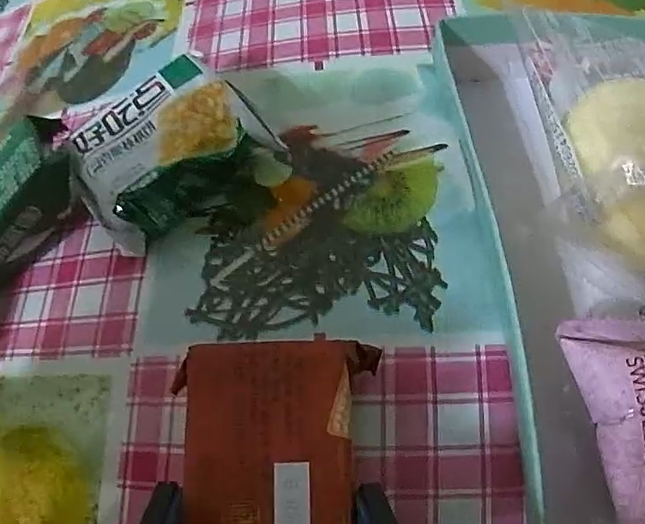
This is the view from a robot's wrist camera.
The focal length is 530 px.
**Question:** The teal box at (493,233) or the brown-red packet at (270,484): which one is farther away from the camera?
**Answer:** The teal box is the more distant one.

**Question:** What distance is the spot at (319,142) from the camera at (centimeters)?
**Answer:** Maybe 19.0 centimeters.

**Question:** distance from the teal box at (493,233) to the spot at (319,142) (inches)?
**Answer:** 3.3 inches or so.

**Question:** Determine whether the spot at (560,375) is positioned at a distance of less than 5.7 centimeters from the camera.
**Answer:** No.

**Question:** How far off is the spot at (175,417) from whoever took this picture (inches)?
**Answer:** Somewhere near 5.8 inches.

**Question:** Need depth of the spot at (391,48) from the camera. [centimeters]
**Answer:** About 20.7 centimeters from the camera.

